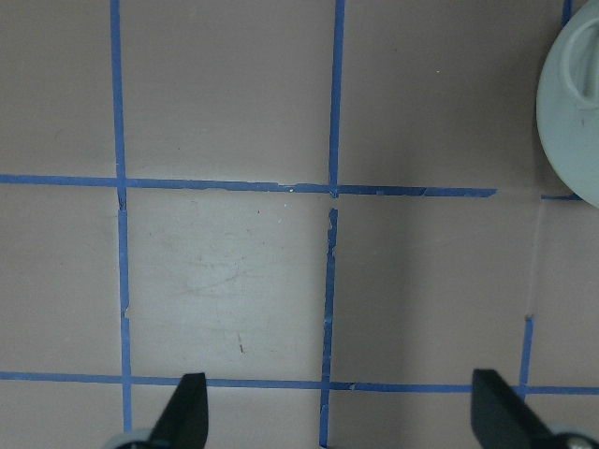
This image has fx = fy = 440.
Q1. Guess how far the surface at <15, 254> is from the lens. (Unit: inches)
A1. 19.9 in

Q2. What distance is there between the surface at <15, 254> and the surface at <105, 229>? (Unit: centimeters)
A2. 11.1 cm

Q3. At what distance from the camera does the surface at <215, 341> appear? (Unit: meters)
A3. 0.527 m

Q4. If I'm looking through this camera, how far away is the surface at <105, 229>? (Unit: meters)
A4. 0.501 m

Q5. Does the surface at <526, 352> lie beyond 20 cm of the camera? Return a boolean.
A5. True

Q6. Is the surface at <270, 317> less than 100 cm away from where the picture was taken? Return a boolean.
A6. True

